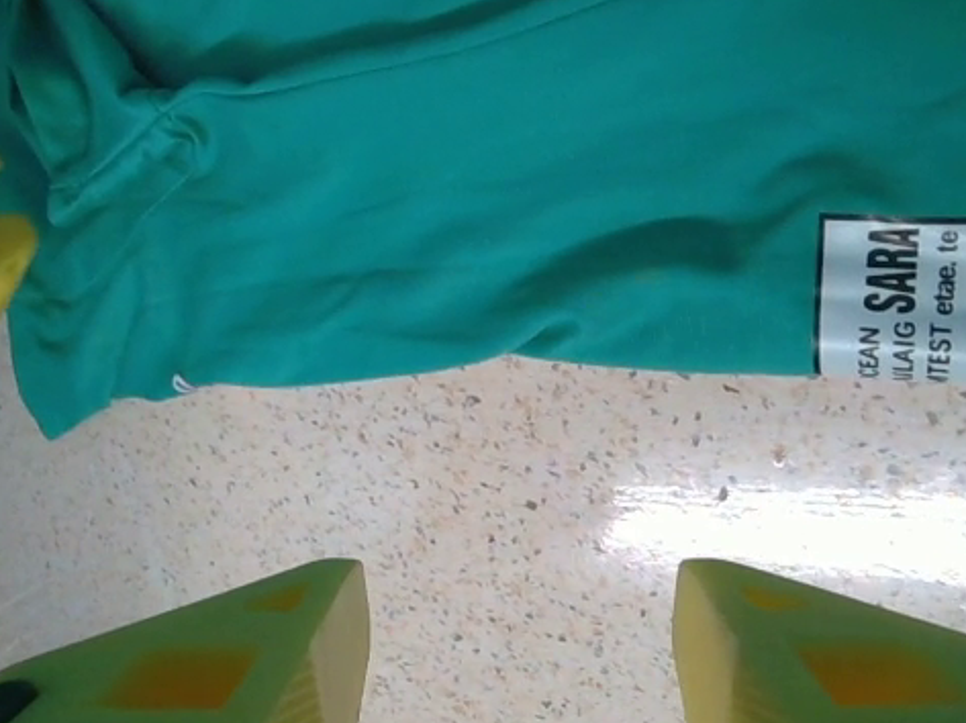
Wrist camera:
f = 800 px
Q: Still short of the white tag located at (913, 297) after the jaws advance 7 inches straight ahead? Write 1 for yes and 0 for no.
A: 0
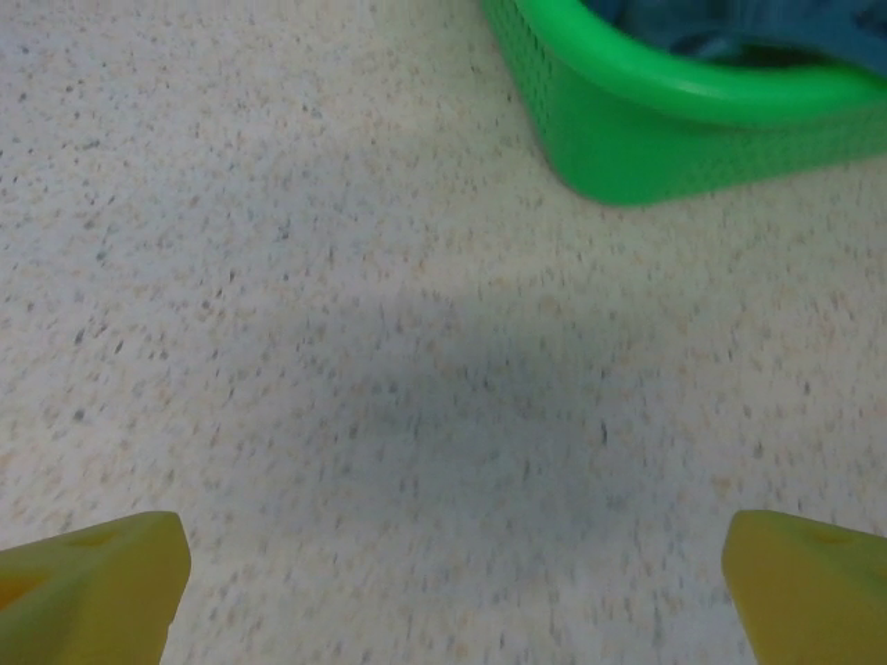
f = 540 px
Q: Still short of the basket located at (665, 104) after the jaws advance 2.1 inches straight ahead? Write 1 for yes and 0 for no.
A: 1
